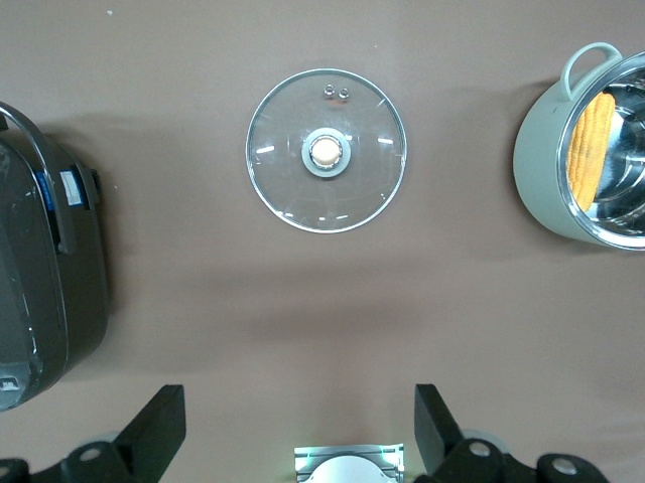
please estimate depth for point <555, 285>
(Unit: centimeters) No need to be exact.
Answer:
Roughly 63 cm from the viewpoint.
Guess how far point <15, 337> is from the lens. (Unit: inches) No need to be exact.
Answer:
17 in.
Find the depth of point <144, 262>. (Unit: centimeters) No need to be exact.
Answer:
Looks like 62 cm.
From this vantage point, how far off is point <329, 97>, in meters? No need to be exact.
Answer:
It's about 0.57 m away.
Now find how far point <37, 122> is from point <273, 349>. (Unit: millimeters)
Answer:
The distance is about 498 mm.
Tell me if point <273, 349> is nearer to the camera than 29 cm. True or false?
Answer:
false
